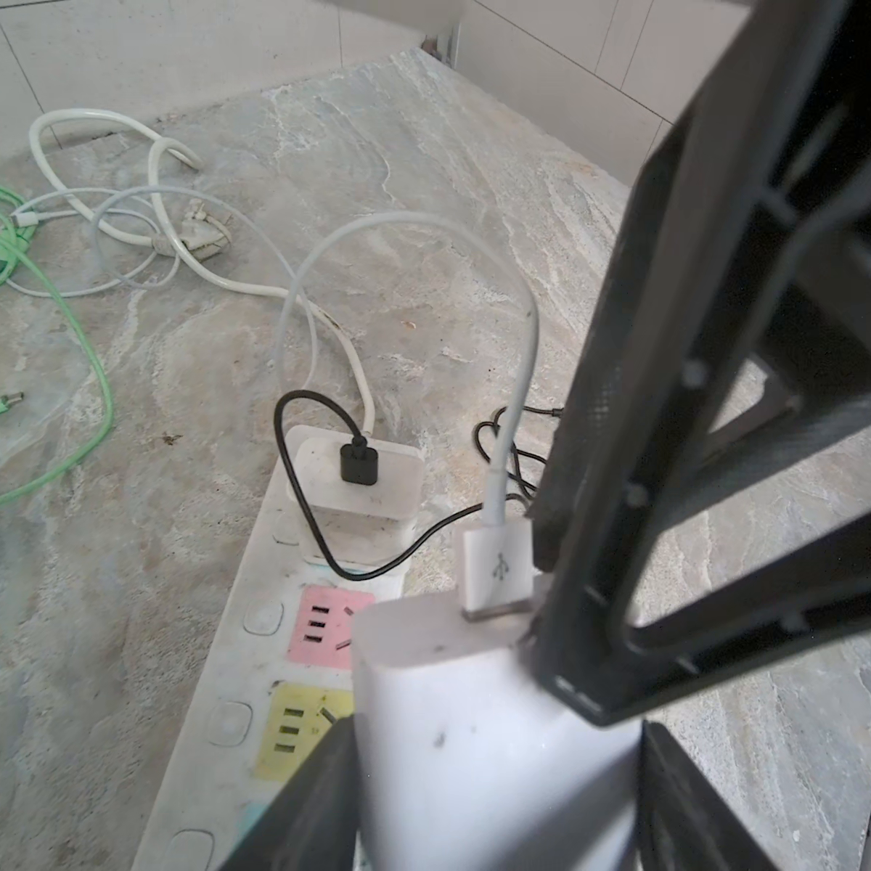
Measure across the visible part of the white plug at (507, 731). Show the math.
Physical size ~ 4.8 cm
Edge pixels: (355, 731), (640, 731)
Size in the image = 640 - 355 = 285 px
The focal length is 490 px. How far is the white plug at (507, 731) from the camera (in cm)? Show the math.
Depth = focal length * physical size / size in the image = 490 * 4.8 / 285 = 8.3 cm
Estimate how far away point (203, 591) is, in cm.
24.7
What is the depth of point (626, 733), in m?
0.084
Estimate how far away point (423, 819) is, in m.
0.075
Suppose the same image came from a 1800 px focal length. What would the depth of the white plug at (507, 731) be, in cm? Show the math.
Depth = focal length * physical size / size in the image = 1800 * 4.8 / 285 = 30.3 cm
